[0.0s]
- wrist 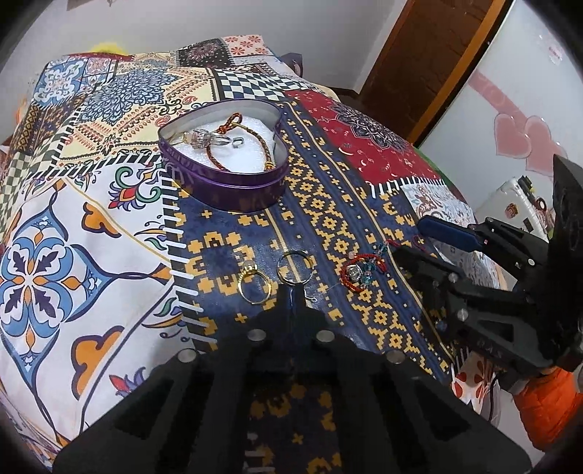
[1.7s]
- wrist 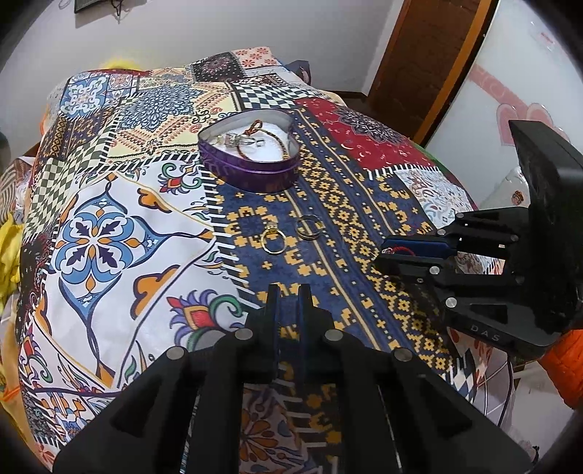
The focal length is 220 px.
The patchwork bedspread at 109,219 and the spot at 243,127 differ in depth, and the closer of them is the patchwork bedspread at 109,219.
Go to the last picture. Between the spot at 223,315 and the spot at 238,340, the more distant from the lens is the spot at 223,315.
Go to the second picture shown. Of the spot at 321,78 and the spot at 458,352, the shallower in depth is the spot at 458,352.
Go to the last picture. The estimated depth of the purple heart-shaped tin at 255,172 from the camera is 17.4 cm.
